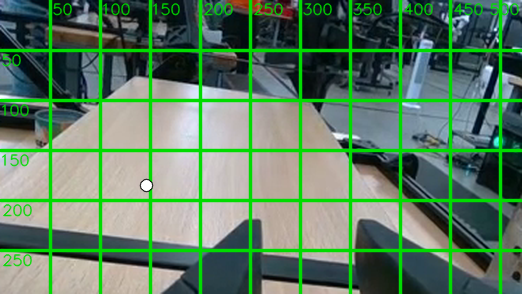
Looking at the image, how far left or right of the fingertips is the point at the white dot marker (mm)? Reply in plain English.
Should be 76mm to the left.
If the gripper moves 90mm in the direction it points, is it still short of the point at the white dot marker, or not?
yes
